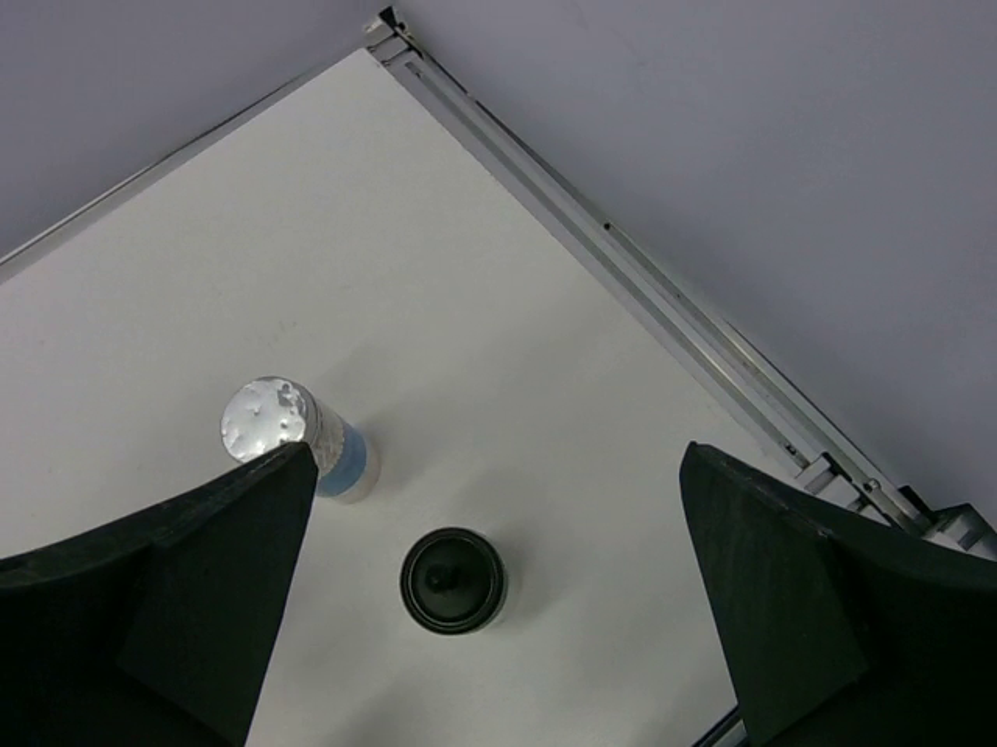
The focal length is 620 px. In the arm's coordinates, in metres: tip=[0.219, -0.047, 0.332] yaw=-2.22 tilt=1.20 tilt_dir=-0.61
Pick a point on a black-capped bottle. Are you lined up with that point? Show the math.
Black-capped bottle: at (452, 579)
Spot straight below the gripper: (542, 548)
Gap right in the picture ≈ -0.047 m
Gap up in the picture ≈ -0.024 m
Picture right, in the arm's axes = (cos(yaw), sin(yaw)) = (cos(-2.22), sin(-2.22)) = (-0.605, -0.797)
Picture up, in the arm's axes = (-sin(yaw), cos(yaw)) = (0.797, -0.605)
Move = gap right · picture right + gap up · picture up = -0.047 · (-0.605, -0.797) + (-0.024) · (0.797, -0.605) = (0.009, 0.052) m
Goal = tip + move = (0.219, -0.047) + (0.009, 0.052) = (0.228, 0.005) m
Distance to move = √(0.009² + 0.052²) = 0.053 m
Lined up (within 0.02 m)? 0.053 ≥ 0.02, so no
